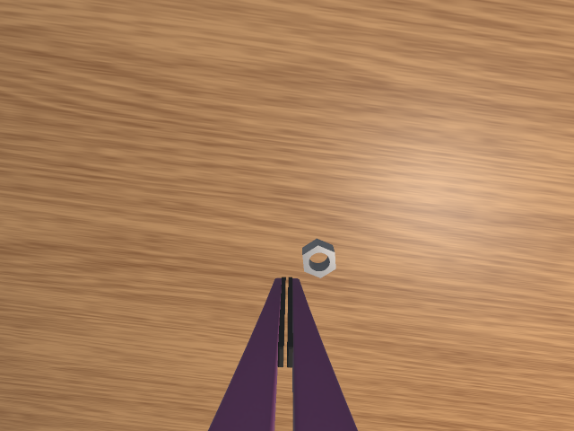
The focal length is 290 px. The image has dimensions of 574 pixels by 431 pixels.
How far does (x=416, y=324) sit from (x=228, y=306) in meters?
0.173

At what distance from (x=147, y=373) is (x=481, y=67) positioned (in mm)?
388

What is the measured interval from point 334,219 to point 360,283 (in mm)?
65

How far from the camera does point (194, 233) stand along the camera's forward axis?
0.792 ft

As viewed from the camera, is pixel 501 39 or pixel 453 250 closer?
pixel 501 39

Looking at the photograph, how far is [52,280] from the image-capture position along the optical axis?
26.0 cm

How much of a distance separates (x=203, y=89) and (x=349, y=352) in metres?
0.261

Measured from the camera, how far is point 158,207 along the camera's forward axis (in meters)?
0.234

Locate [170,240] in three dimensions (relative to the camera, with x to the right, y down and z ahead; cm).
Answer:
(-9.7, 2.1, 24.4)

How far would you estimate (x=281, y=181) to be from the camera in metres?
0.225

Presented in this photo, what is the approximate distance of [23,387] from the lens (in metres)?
0.306

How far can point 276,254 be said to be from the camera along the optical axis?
246mm

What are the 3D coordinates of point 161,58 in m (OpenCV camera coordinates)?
(-0.085, -0.106, 0.197)

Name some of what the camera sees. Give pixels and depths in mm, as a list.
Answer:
- nut [322, 266]: 242 mm

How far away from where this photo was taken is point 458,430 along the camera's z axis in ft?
1.031

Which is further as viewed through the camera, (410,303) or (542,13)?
(410,303)

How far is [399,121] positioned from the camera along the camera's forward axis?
0.682 ft

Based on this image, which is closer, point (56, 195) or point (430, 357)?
point (56, 195)
